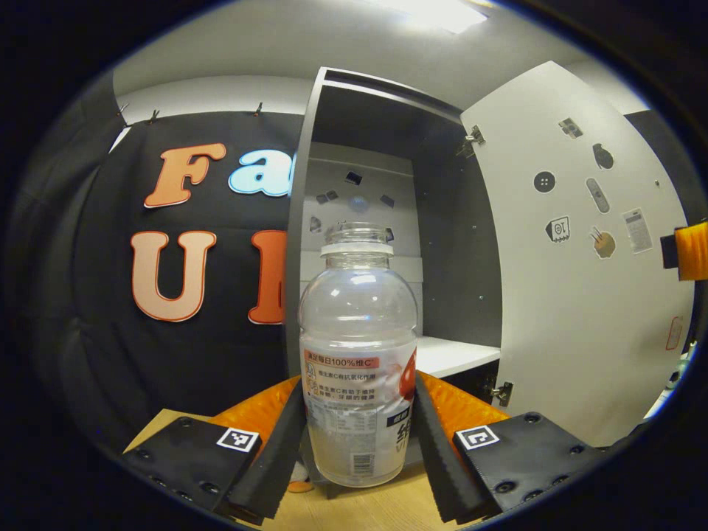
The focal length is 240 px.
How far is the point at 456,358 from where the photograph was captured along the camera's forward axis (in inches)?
14.10

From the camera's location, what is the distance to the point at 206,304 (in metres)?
0.631

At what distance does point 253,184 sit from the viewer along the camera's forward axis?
733mm

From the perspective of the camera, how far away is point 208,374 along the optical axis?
599 millimetres

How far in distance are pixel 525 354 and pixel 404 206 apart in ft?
1.764

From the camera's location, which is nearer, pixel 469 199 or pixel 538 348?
pixel 538 348

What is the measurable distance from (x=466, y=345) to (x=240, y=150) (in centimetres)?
100.6

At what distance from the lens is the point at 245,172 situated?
0.730 m

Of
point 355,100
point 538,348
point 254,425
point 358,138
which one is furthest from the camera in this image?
point 358,138

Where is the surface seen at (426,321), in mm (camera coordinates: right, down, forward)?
(195, 173, 609)

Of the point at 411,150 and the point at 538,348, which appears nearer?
the point at 538,348

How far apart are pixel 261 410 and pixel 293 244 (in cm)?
19.0

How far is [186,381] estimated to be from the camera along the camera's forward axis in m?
0.566

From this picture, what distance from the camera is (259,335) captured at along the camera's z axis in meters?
0.678

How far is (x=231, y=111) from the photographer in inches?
29.33

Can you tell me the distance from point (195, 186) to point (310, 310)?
2.724 feet

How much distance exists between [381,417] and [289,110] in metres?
1.196

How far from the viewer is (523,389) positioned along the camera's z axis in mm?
275

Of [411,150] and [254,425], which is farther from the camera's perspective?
[411,150]

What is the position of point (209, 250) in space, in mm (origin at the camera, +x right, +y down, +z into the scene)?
(-456, -56, 652)

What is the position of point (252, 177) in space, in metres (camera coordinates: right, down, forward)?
(-0.360, -0.353, 0.737)

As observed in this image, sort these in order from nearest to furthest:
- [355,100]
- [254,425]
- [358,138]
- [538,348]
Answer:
[254,425] < [538,348] < [355,100] < [358,138]

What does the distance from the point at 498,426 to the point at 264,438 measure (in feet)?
0.302
